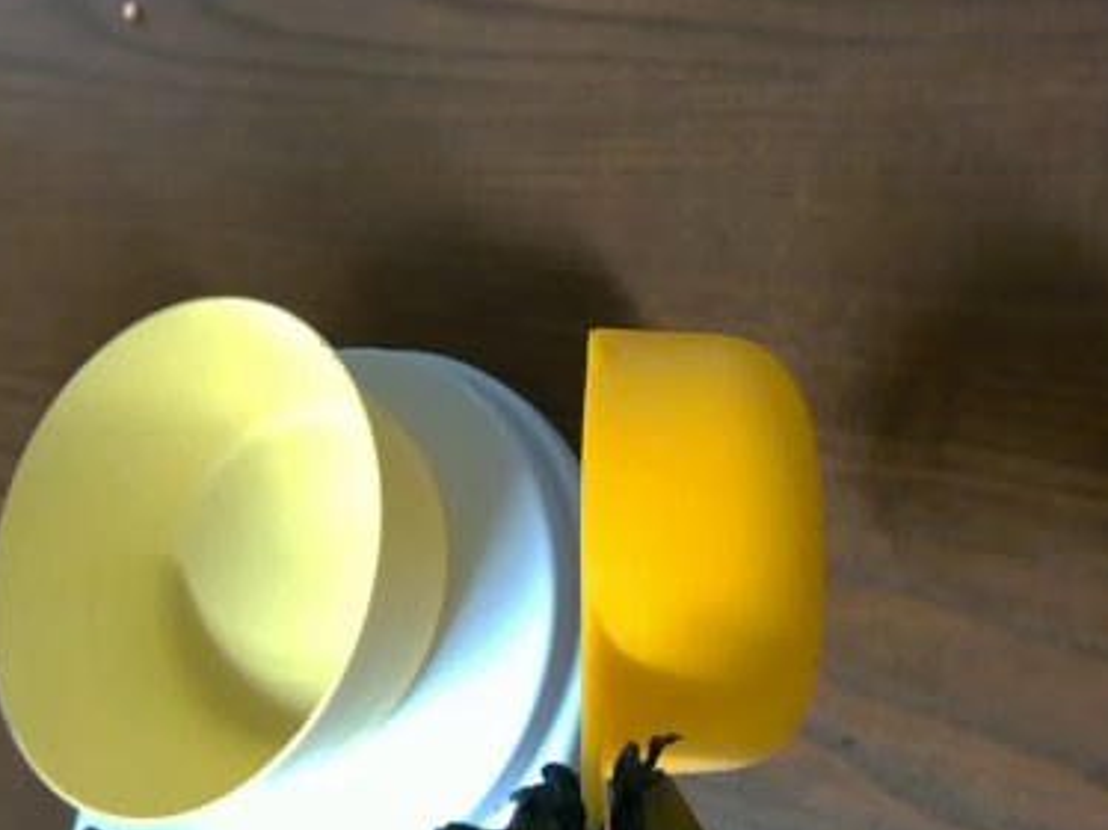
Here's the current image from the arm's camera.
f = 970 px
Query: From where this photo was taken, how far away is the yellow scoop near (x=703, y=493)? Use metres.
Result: 0.124
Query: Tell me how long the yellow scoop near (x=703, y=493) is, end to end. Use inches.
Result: 2.5
